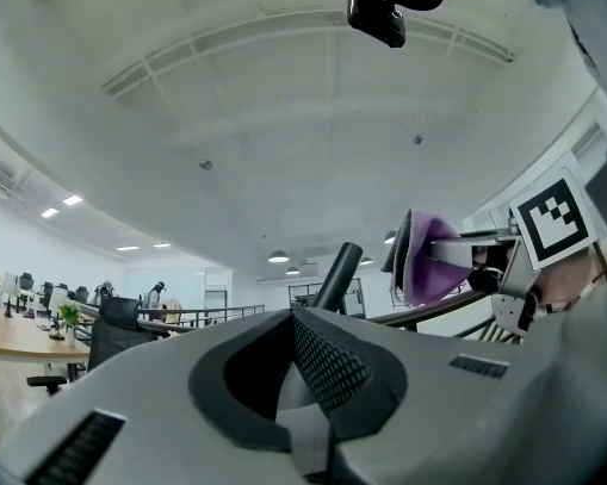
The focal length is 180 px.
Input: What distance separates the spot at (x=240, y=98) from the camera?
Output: 1858 mm.
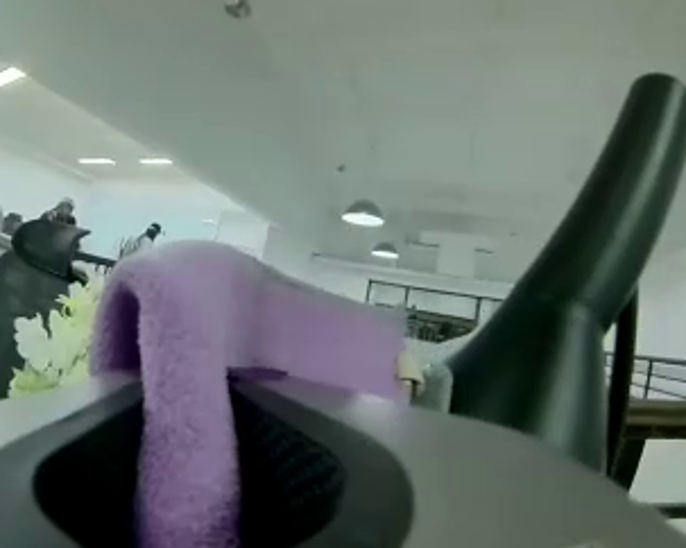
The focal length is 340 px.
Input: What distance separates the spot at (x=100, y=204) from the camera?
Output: 5782 mm.
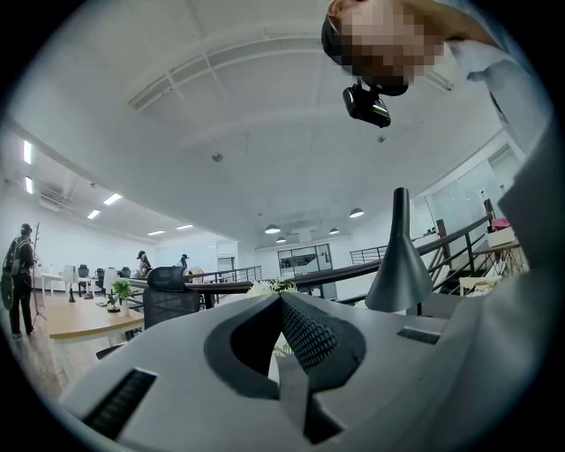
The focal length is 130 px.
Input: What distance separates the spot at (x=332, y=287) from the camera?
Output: 7689 mm.
